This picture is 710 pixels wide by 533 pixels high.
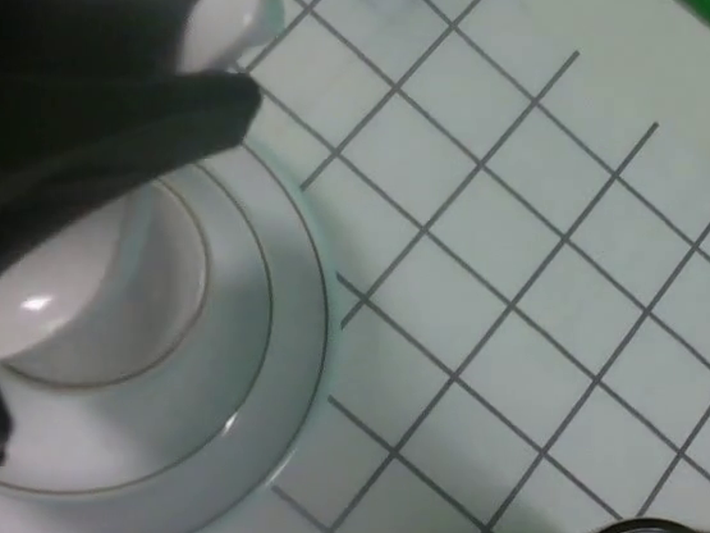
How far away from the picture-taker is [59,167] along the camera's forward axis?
244mm

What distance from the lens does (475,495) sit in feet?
1.484

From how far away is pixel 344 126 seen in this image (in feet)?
1.584

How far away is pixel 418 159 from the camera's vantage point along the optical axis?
0.485 meters

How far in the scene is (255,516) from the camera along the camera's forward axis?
0.436 metres

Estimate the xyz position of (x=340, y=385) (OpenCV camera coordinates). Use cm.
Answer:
(-0.5, 4.6, 45.4)

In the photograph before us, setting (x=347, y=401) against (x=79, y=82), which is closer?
(x=79, y=82)

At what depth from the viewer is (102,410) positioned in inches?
16.73

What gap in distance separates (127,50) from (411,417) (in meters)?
0.229

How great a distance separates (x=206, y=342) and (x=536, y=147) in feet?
0.540

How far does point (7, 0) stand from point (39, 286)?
3.26 inches

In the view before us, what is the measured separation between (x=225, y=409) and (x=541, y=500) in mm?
130

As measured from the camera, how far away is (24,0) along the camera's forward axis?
0.822 ft

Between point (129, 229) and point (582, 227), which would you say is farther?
point (582, 227)

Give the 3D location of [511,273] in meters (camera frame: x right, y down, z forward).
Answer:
(0.065, 0.003, 0.479)

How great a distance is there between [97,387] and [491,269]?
0.528 feet

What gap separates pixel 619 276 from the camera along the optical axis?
48.8cm

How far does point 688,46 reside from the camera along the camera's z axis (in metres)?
0.524

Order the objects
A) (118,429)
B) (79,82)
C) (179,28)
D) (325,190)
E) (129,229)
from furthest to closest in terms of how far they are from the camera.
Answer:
(325,190), (118,429), (129,229), (179,28), (79,82)

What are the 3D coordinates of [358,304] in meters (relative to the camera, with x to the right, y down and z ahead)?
(0.002, 0.015, 0.464)

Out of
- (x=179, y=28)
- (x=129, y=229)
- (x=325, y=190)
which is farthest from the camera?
(x=325, y=190)

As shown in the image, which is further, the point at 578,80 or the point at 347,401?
the point at 578,80

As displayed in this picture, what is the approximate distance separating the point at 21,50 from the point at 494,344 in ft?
0.855
